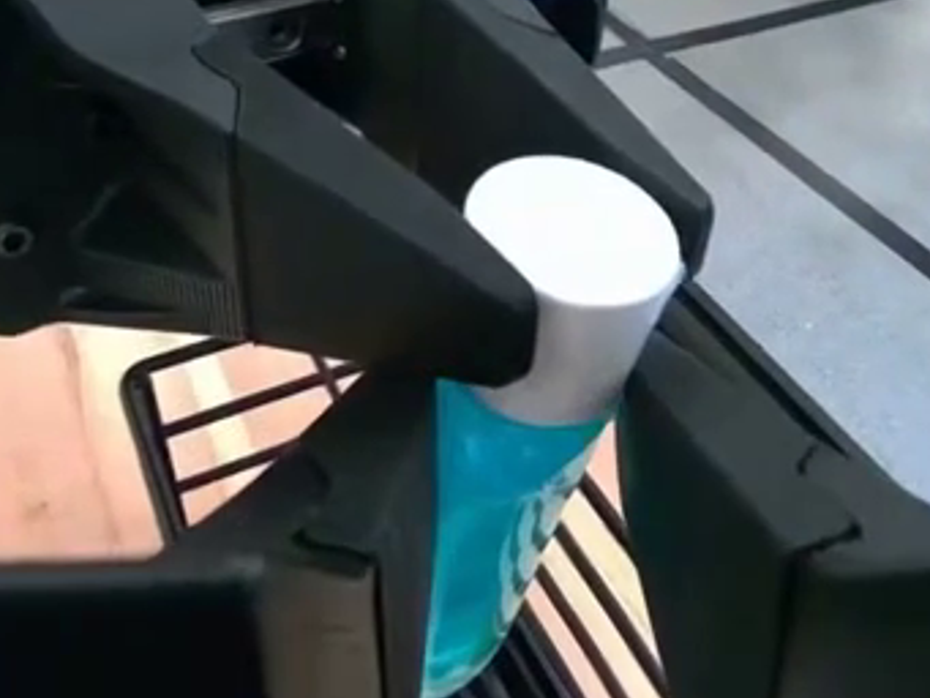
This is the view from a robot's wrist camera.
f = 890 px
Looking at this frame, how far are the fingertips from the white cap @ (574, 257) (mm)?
around 26 millimeters
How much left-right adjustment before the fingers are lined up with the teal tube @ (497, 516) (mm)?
left: 5 millimeters
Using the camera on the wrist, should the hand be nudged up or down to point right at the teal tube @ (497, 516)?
down
